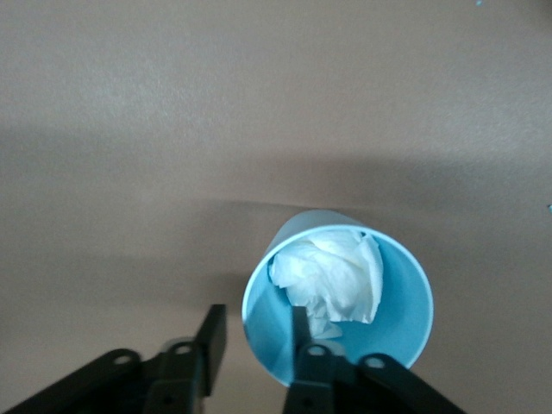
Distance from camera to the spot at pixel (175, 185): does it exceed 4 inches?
Yep
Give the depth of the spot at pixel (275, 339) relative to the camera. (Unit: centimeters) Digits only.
16
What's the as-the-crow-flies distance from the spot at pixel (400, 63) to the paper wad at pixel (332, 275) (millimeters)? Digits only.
125
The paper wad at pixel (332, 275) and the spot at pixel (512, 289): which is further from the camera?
spot at pixel (512, 289)
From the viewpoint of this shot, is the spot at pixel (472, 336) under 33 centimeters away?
Yep
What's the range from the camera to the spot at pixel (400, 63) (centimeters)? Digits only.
19
